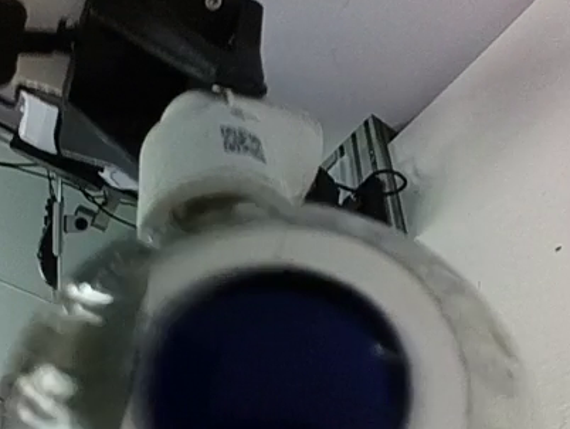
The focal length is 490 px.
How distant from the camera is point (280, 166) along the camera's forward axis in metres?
0.109

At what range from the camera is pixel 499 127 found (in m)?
0.490

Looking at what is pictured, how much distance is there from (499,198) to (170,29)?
0.398 meters

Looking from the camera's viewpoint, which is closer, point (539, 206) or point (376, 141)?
point (539, 206)

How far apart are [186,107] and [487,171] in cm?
43.1

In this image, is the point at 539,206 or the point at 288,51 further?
the point at 288,51

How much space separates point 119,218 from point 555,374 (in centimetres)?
77.1

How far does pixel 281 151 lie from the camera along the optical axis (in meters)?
0.115

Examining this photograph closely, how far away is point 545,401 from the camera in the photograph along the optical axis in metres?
0.318

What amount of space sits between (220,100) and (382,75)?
0.536 metres

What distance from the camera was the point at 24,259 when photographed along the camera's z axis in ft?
5.273

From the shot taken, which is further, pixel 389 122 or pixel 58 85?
pixel 389 122

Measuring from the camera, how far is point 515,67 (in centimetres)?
50.0

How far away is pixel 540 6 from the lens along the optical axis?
0.490 meters

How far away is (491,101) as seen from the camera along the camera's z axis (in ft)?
1.694

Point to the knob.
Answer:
(289, 391)

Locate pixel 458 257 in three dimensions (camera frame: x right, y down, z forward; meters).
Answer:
(0.175, 0.042, 0.470)

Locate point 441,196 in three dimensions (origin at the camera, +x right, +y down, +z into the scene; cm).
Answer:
(17.7, -2.1, 53.3)
